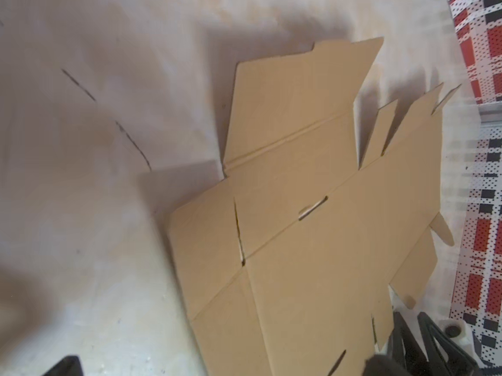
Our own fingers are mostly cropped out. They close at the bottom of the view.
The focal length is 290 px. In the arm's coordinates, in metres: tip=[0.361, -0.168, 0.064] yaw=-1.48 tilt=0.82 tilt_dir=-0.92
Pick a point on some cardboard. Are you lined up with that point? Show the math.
Cardboard: pixel (294, 243)
Where the gripper would land if lowered vertically: (143, 320)
Gap right in the picture ≈ 0.110 m
Gap up in the picture ≈ 0.020 m
Picture right, in the arm's axes = (cos(yaw), sin(yaw)) = (cos(-1.48), sin(-1.48)) = (0.091, -0.996)
Picture up, in the arm's axes = (-sin(yaw), cos(yaw)) = (0.996, 0.091)
Move = gap right * picture right + gap up * picture up = 0.110 * (0.091, -0.996) + 0.020 * (0.996, 0.091) = (0.030, -0.108) m
Target = tip + move = (0.361, -0.168) + (0.030, -0.108) = (0.391, -0.276) m
Distance to move = sqrt(0.030^2 + (-0.108)^2) = 0.112 m
Lined up (within 0.02 m)? 0.112 >= 0.02, so no
